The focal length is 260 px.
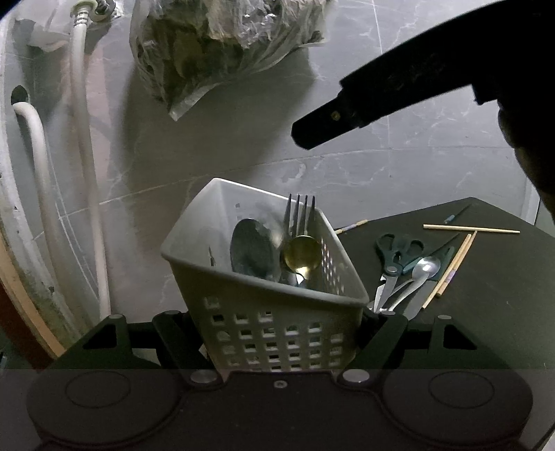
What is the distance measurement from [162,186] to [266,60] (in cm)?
24.6

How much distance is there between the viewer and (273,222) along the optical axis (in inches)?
7.94

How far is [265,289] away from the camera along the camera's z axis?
9.8cm

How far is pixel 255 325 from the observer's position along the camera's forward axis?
0.348ft

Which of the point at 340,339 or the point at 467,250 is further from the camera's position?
the point at 467,250

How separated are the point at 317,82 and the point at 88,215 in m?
0.447

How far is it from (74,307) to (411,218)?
67.8cm

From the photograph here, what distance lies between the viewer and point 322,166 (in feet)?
1.429

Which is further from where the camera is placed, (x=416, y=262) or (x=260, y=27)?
(x=416, y=262)

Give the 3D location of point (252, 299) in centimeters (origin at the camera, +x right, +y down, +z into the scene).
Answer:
(-1.1, 2.4, 10.0)

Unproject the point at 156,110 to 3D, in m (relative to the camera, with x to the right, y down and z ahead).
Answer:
(-0.187, -0.191, 0.324)

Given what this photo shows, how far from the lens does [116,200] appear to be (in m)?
0.360

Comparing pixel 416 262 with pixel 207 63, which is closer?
pixel 207 63

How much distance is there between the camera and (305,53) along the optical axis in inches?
13.53

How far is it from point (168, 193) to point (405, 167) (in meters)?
0.456

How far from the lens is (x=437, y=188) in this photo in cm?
53.0

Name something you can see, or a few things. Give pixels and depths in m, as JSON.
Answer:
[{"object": "dark table", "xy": [485, 312], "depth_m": 0.239}, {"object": "steel spoon", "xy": [421, 272], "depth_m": 0.325}, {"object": "gold spoon", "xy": [301, 255], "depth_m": 0.192}, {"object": "large grey spoon", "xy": [253, 253], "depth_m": 0.189}, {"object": "white perforated basket", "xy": [263, 298], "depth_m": 0.099}, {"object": "fork", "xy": [298, 224], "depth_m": 0.202}]

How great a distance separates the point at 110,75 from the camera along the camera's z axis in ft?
0.901
